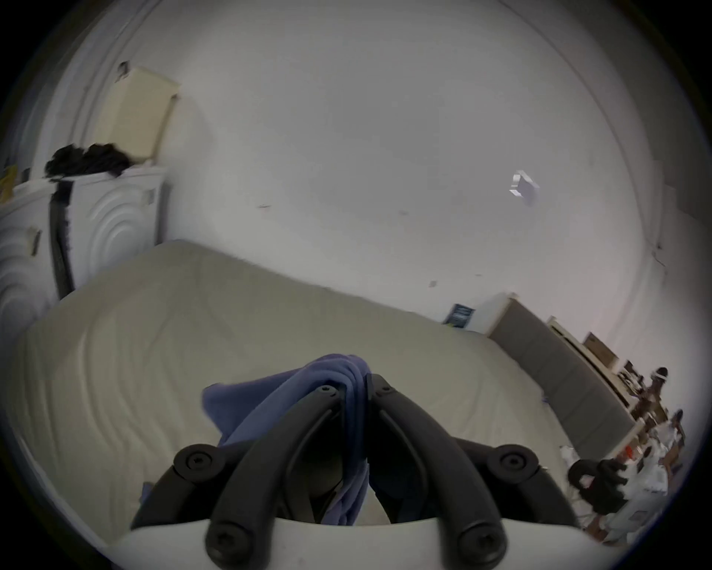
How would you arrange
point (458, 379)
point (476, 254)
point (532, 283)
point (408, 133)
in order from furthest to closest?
point (532, 283) → point (476, 254) → point (408, 133) → point (458, 379)

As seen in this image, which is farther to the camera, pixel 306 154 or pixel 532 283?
pixel 532 283

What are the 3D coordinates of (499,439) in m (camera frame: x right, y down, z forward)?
(0.467, 0.501, 0.456)

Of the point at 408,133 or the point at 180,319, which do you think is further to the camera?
the point at 408,133

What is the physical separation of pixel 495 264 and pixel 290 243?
3.949 feet

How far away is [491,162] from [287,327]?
1285 millimetres

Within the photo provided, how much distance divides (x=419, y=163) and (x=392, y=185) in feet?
0.600

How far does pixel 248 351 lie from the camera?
1.594 ft

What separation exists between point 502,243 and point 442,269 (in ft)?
1.464

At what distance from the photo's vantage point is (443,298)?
1.195 m

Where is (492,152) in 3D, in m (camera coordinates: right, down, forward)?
(0.753, -0.736, 0.848)

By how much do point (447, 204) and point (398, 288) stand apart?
20.65 inches

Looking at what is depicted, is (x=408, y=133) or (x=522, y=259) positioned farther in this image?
(x=522, y=259)

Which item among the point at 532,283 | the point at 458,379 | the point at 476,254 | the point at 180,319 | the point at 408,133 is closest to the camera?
the point at 180,319

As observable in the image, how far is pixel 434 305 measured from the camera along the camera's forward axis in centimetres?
120.9

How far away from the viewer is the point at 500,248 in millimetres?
1089

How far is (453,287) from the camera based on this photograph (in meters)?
1.171

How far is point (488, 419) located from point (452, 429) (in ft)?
0.636

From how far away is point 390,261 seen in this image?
1077 millimetres

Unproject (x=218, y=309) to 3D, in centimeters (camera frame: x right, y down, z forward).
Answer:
(-42.9, 7.4, 56.6)

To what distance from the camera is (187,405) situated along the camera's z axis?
284mm

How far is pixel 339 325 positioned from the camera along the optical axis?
77.1 centimetres

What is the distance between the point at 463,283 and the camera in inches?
45.90
